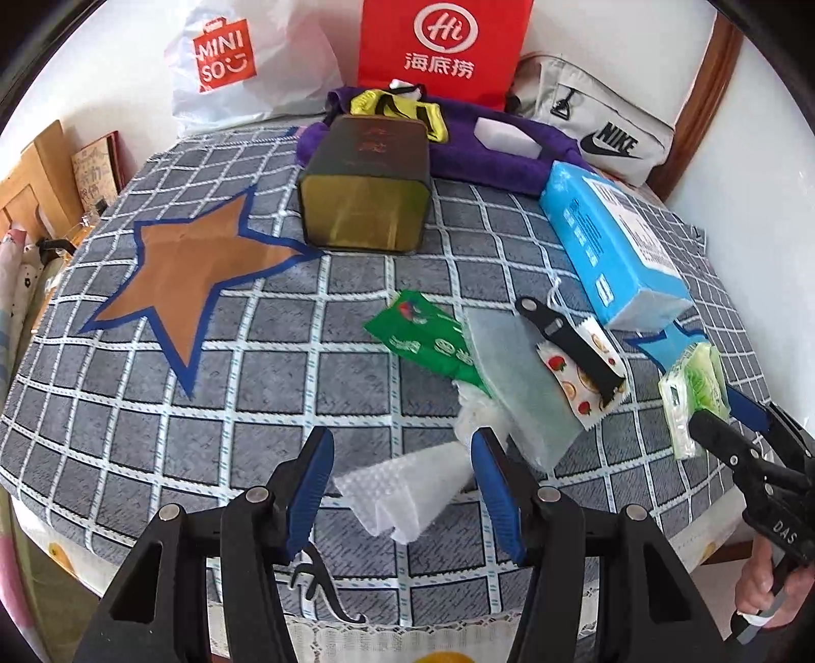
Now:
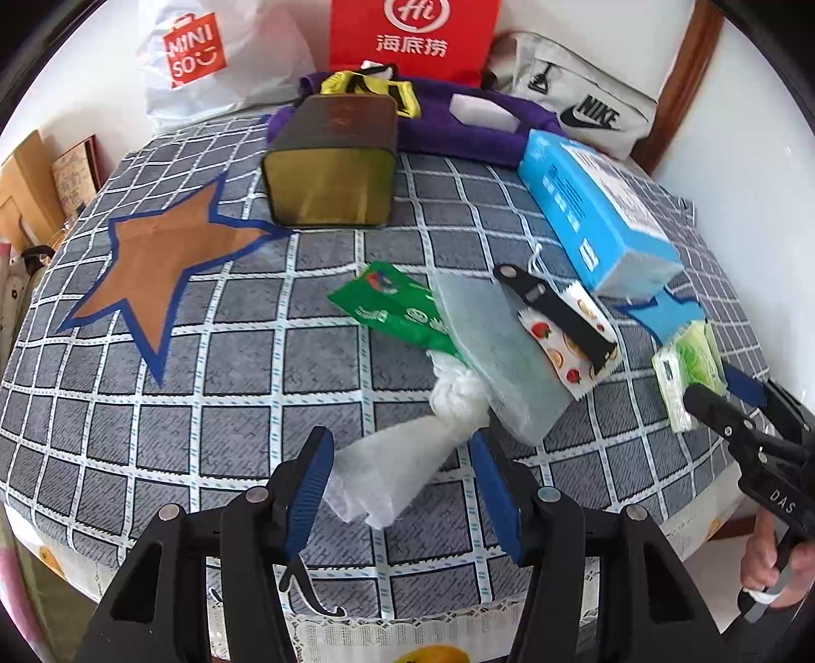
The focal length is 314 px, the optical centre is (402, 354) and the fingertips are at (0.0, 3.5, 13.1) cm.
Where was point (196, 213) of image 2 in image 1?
[226, 225]
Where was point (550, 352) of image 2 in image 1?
[564, 384]
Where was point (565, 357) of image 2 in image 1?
[578, 389]
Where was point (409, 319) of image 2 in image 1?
[437, 349]
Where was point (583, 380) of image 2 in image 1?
[593, 412]
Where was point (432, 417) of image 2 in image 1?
[455, 442]
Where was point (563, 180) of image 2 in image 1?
[584, 214]
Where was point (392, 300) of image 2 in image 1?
[422, 330]
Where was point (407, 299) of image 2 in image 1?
[436, 329]
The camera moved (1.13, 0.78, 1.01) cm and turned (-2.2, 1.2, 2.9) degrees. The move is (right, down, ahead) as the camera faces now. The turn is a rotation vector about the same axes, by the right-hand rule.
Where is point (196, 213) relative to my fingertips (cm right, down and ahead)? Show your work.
In image 1: (226, 225)
Lens distortion: too large to triangulate
Depth: about 18.7 cm
Right of the camera: about -16.0 cm
Down from the camera: about -10.9 cm
Offset = (right, down, depth) - fingertips = (-16.0, -10.9, 18.7) - (0.0, 3.5, 13.1) = (-16.0, -14.4, 5.6) cm
Between the fingers? no
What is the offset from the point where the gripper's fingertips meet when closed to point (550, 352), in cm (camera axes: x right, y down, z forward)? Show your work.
In image 1: (564, 384)
Lens distortion: too large to triangulate
Depth: about 16.1 cm
Right of the camera: about 8.2 cm
Down from the camera: about -0.1 cm
Offset = (right, down, depth) - fingertips = (8.2, -0.1, 16.1) - (0.0, 3.5, 13.1) = (8.2, -3.6, 3.0) cm
Between the fingers? no
